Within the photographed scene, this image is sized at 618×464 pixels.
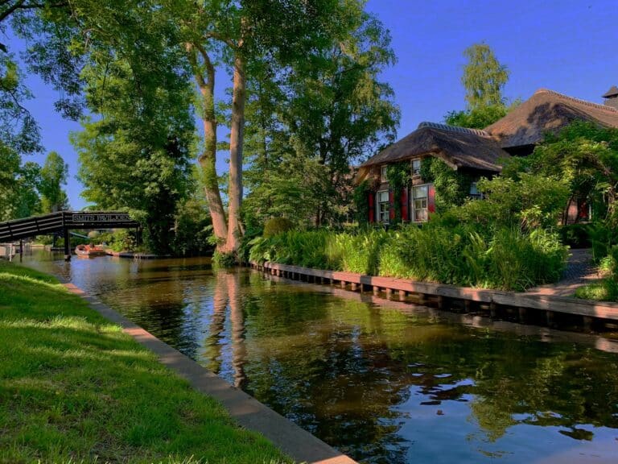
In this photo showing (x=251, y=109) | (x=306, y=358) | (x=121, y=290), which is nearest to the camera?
(x=306, y=358)

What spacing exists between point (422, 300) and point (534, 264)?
308 centimetres

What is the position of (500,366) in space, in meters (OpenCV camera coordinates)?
(2.76, 1.94, 6.71)

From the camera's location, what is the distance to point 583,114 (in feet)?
85.1

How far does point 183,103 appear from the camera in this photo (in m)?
15.5

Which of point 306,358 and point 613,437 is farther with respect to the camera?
point 306,358

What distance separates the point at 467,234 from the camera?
12633mm

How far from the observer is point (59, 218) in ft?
131

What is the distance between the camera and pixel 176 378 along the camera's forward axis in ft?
16.6

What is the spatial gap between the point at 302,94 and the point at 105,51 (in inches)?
741

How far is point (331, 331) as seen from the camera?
368 inches

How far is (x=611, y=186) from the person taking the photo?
15.1 metres

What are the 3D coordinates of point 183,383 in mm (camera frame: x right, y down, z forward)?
(-1335, 1609, 4949)

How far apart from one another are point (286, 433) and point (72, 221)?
41.3 metres

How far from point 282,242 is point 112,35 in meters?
14.8

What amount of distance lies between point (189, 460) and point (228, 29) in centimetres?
2126

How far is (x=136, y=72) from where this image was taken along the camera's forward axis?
1143 centimetres

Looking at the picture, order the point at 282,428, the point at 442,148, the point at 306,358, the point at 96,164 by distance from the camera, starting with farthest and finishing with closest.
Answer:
the point at 96,164
the point at 442,148
the point at 306,358
the point at 282,428

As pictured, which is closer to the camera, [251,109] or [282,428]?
[282,428]

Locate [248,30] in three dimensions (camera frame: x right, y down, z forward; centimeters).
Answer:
(-222, -738, 1698)

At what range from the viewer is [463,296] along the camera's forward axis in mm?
11391

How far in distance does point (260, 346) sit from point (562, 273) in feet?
27.5

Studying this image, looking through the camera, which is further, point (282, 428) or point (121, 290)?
point (121, 290)
